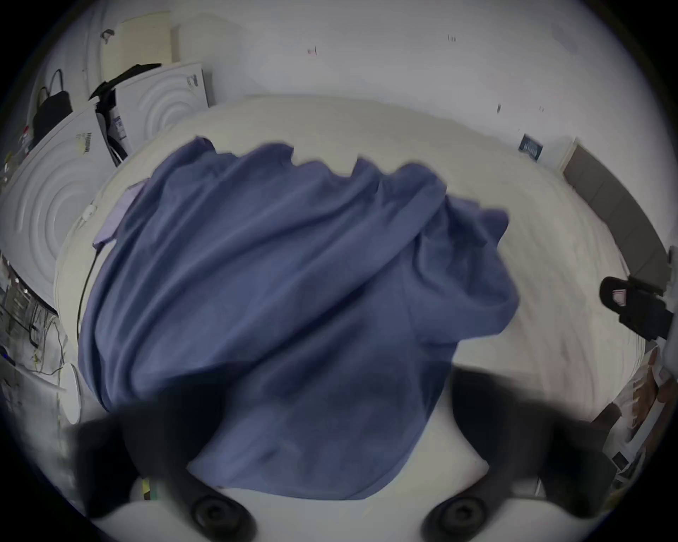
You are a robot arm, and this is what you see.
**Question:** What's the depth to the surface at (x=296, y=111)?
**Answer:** ~373 millimeters

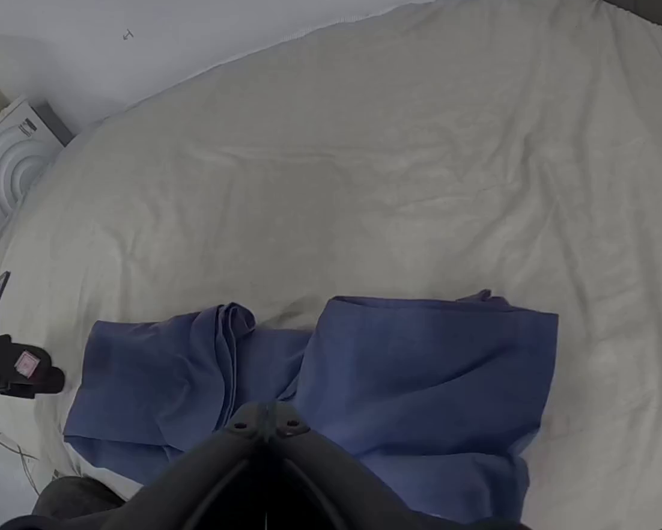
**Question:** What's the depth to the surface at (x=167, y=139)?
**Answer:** ~650 millimeters

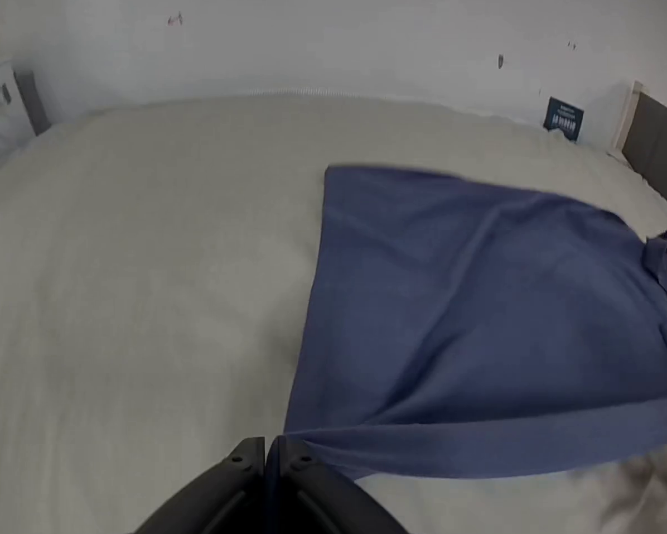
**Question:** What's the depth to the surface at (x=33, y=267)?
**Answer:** ~241 millimeters

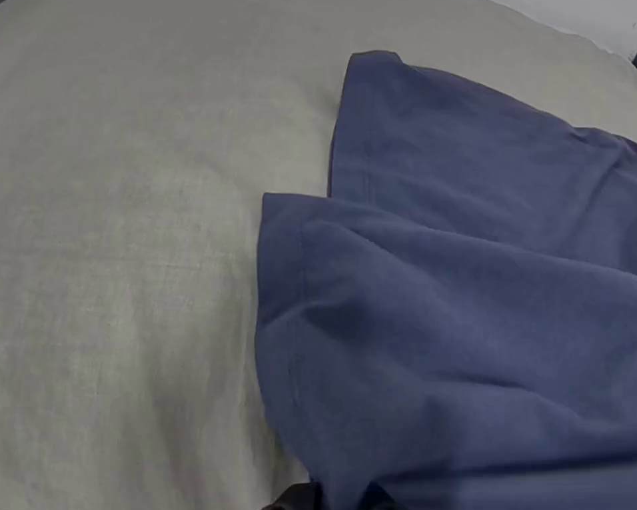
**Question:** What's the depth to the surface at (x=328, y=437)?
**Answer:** ~112 millimeters

